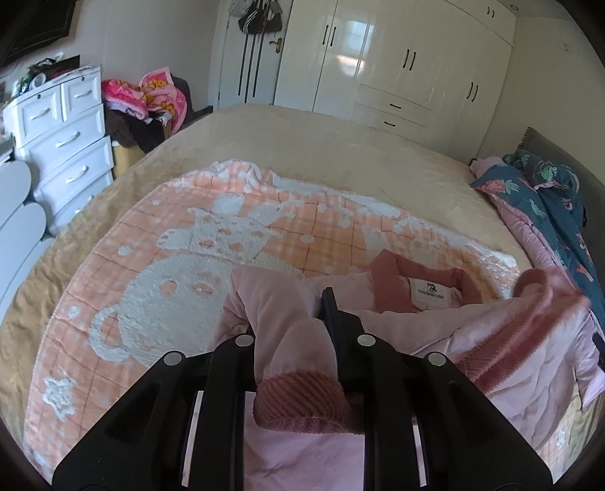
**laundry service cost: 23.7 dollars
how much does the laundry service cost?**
the laundry service costs 23.7 dollars.

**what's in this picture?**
a black gripper is at a pink garment lying on a bed in a bedroom with white furniture.

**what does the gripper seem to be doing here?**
it seems to be handling a piece of clothing on the bed, maybe to fold it.

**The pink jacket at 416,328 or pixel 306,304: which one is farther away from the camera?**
The pink jacket at 416,328 is further.

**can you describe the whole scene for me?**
it's a bedroom with a big bed covered in a beige sheet and a peach checked blanket with white patterns. a black gripper reaches in from the bottom over a pink garment with ribbed trim. white wardrobes, a white chest of drawers and a pile of clothes are around the bed, with dark teal patterned fabric off to the right.

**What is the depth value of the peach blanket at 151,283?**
270mm.

